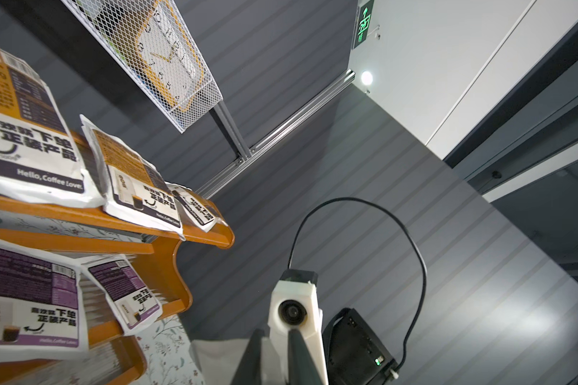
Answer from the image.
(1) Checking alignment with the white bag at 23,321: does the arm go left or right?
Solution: left
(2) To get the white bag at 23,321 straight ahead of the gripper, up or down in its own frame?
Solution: down
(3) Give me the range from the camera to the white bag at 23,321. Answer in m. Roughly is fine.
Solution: around 0.21 m
